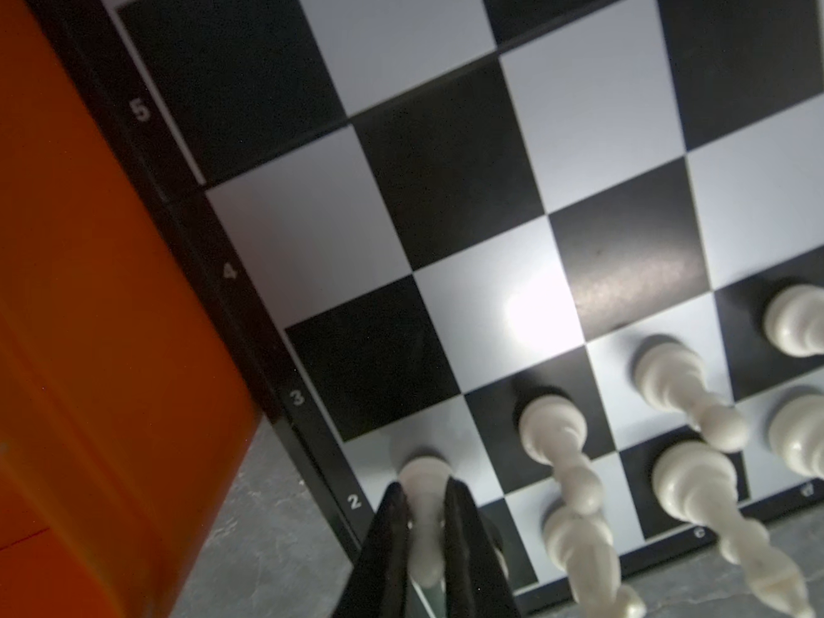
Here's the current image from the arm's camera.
So that the arms' paths don't cross, which object should the left-hand arm in the image handle, the white pawn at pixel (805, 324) or the square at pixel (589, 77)?
the square
If the frame were rotated by one half-turn, where would the square sit relative to the white pawn, left or right?
right
